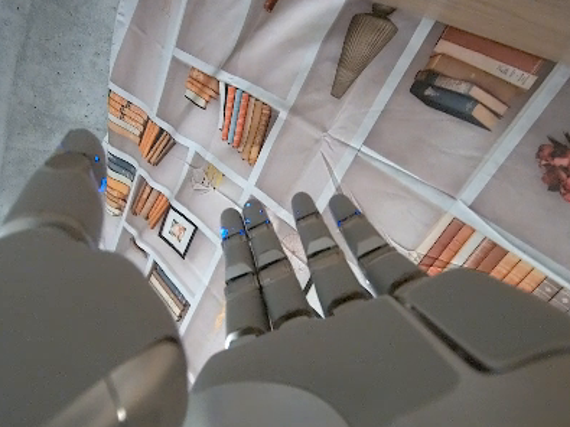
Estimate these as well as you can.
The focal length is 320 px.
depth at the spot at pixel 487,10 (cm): 40.9
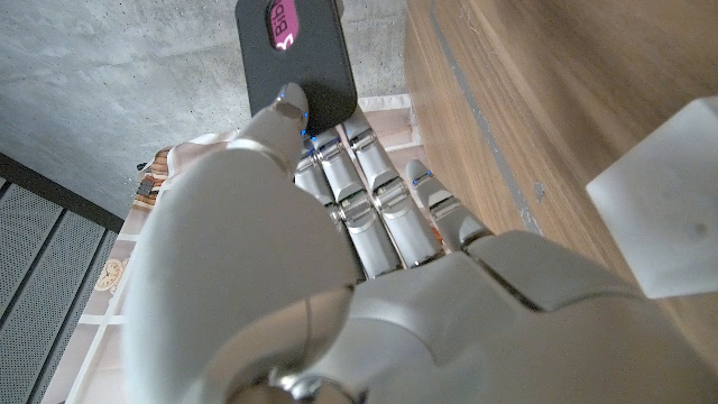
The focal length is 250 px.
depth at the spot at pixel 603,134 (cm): 17.4
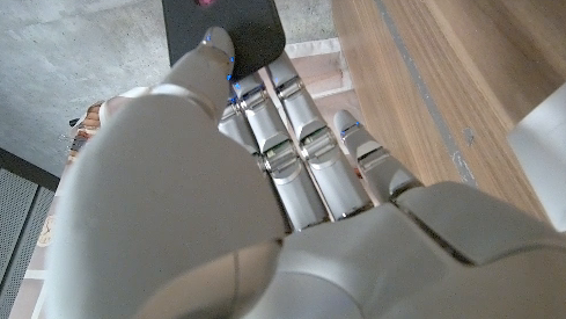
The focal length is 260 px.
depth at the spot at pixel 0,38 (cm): 76.5
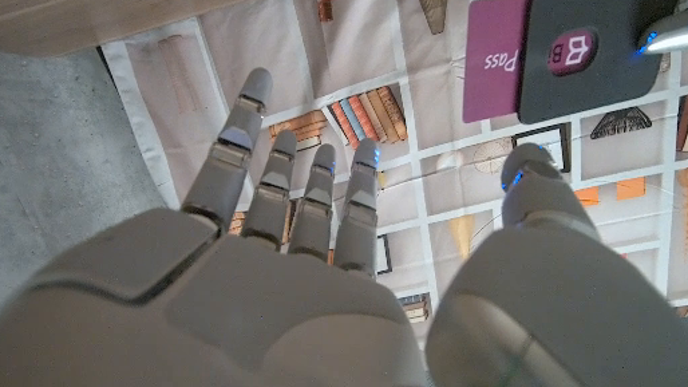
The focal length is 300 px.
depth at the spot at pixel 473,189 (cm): 64.9
